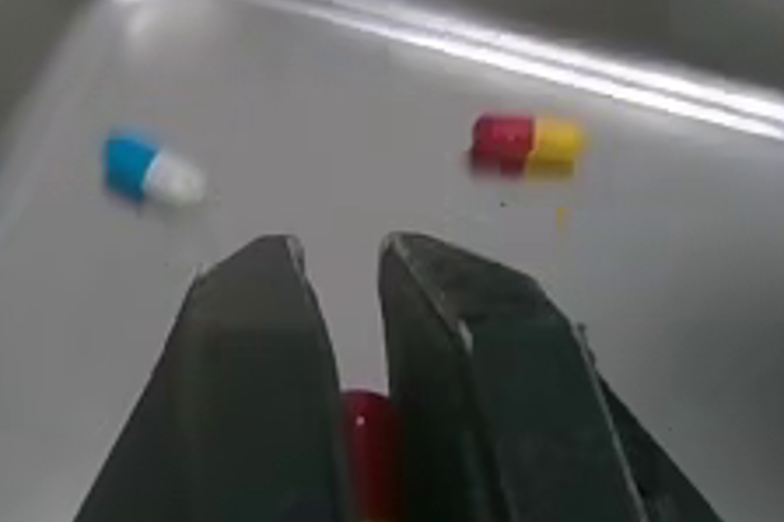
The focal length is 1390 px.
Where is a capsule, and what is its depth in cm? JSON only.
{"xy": [505, 141], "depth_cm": 25.1}
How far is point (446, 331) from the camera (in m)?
0.080
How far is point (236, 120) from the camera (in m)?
0.258
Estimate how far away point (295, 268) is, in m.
0.089
